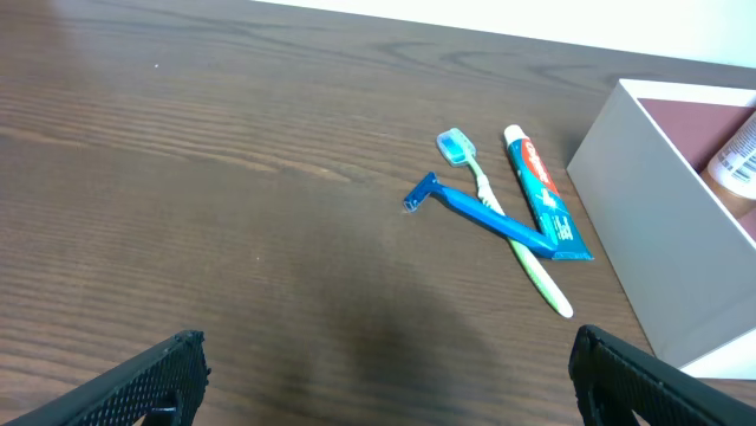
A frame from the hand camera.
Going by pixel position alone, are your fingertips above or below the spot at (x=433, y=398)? Above.
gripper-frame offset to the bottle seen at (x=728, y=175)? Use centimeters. 28.2 cm right, then 3.6 cm down, then 22.1 cm forward.
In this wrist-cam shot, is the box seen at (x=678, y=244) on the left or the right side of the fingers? Right.
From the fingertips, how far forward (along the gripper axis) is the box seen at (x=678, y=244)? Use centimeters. Roughly 12.0 cm.
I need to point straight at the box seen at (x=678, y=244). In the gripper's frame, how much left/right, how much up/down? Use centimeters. 17.3 cm right, then 4.1 cm down.
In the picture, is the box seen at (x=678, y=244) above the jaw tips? Yes.
